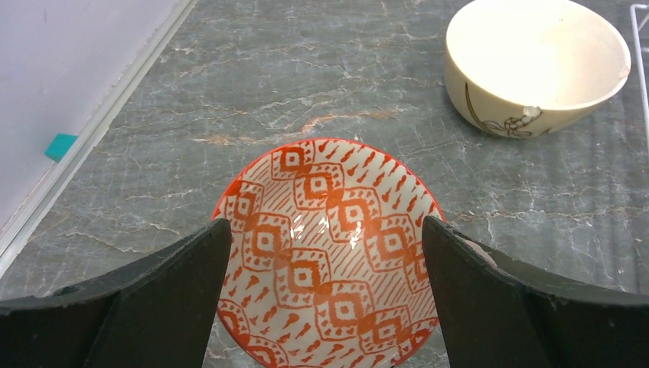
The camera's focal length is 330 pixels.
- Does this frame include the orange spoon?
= No
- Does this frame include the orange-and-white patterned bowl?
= Yes
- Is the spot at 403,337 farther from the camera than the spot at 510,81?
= No
